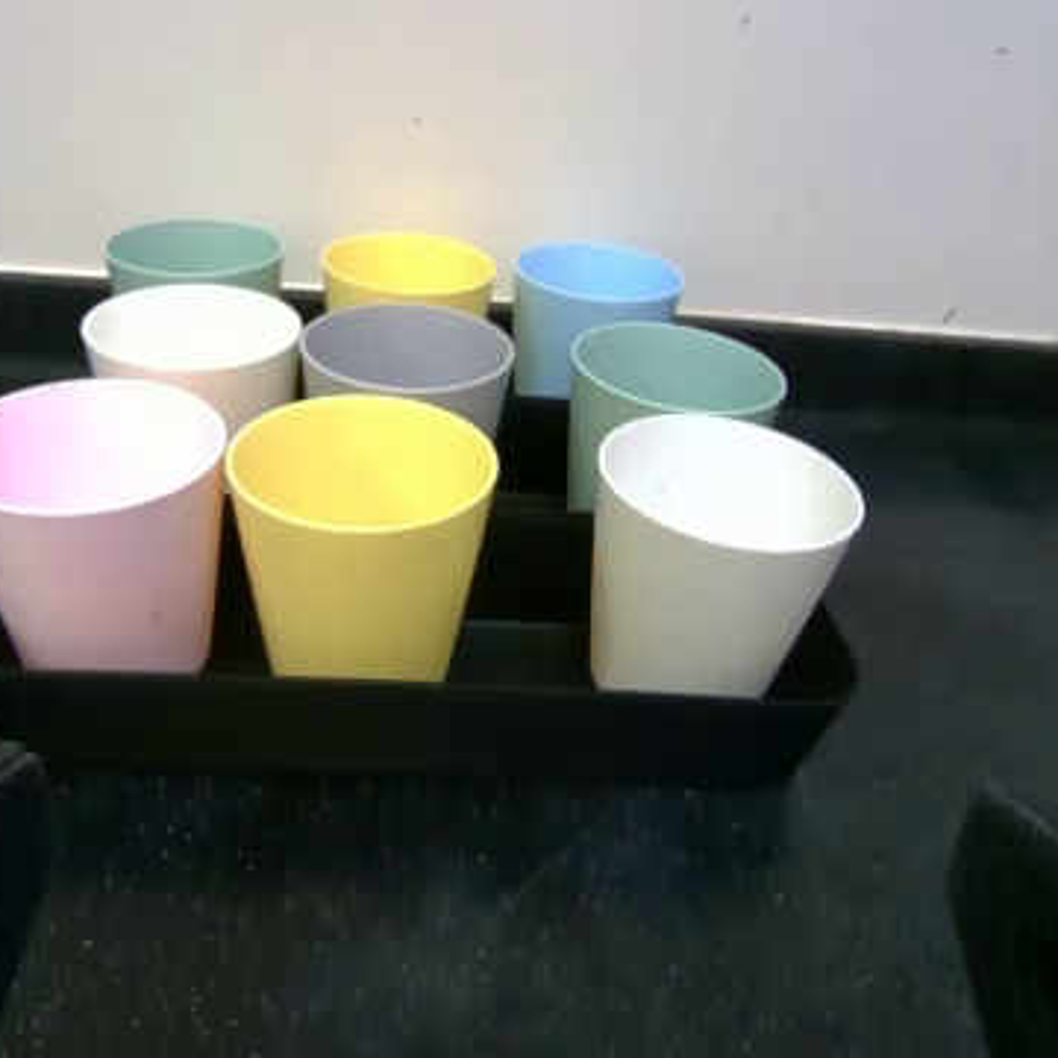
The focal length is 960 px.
**Any black tray in view? Yes or no?**
Yes.

**Where in the image can you see a pink cup?**
[83, 527]

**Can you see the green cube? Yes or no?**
No.

**Tell me how wide the white cup @ [721, 551] is. Tell me briefly.**
Just about 6.5 centimetres.

**Locate a yellow cup with one point.**
[365, 536]

